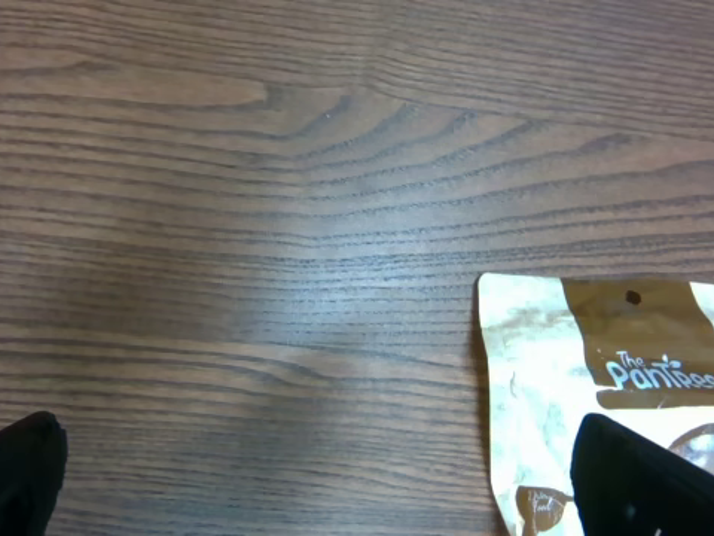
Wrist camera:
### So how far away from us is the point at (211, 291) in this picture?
217 millimetres

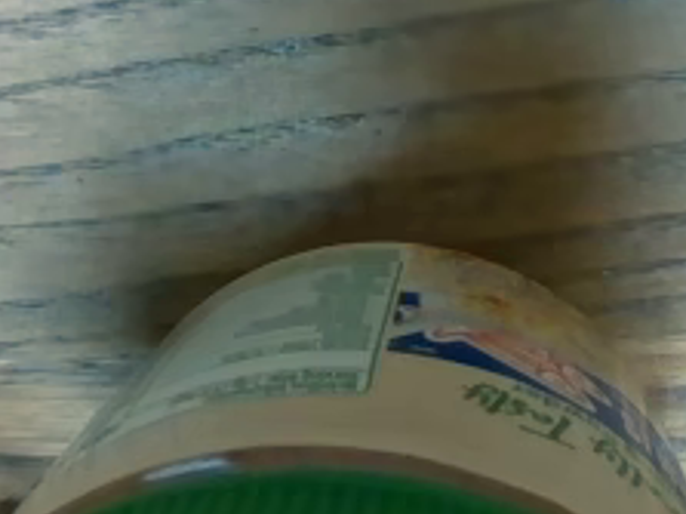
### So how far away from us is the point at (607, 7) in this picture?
109 millimetres

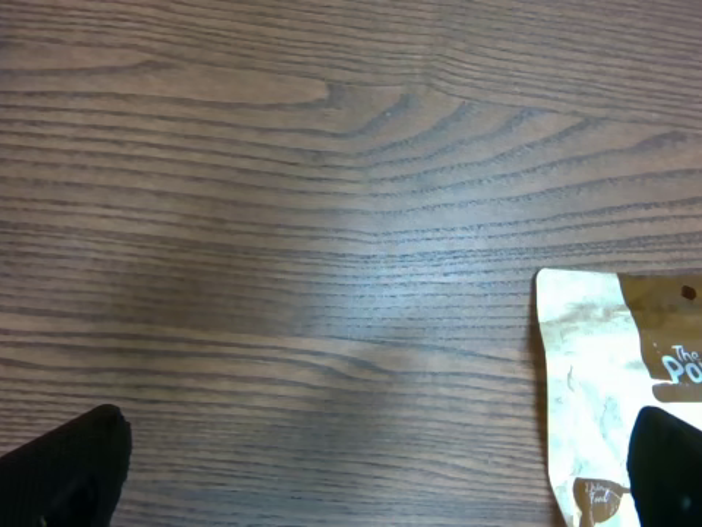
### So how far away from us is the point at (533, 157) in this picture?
236 millimetres

